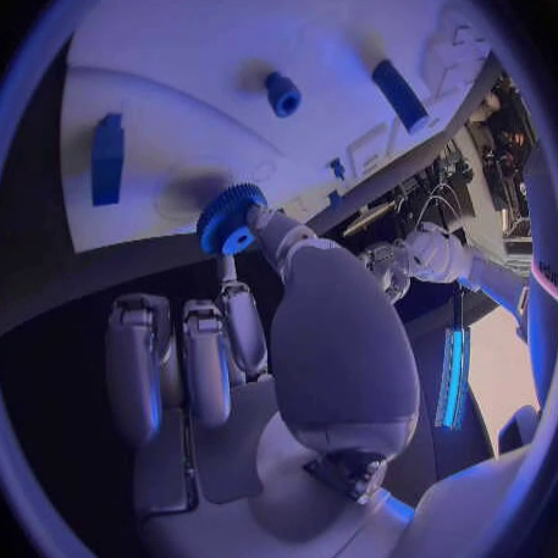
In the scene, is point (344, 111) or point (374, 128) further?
point (374, 128)

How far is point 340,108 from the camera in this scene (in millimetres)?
93

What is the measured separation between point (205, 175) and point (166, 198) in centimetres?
3.3

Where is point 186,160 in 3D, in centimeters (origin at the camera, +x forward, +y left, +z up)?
(8.4, 5.8, 6.0)

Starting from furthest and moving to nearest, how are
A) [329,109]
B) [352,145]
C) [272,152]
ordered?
[352,145], [272,152], [329,109]

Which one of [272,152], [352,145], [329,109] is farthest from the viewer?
[352,145]

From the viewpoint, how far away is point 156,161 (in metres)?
0.070

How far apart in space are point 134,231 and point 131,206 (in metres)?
0.028

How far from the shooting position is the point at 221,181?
0.395 feet

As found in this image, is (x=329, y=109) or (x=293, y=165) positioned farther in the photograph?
(x=293, y=165)

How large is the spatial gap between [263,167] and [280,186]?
47 mm

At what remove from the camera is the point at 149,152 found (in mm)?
61

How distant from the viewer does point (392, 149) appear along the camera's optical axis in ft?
0.637

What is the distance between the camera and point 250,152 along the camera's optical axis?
10.9cm

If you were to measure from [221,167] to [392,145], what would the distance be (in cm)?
24.5

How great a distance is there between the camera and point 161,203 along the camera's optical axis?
10.0 centimetres

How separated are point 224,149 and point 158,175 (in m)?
0.045

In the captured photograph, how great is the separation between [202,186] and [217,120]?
1.96 inches

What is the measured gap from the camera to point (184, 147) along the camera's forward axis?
75 mm

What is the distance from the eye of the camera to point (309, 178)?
19.4 cm

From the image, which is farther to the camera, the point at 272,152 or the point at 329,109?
the point at 272,152

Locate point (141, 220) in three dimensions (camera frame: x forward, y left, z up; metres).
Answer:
(0.098, 0.107, 0.038)

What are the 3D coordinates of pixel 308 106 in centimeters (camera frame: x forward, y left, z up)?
(8.3, -1.9, 8.8)
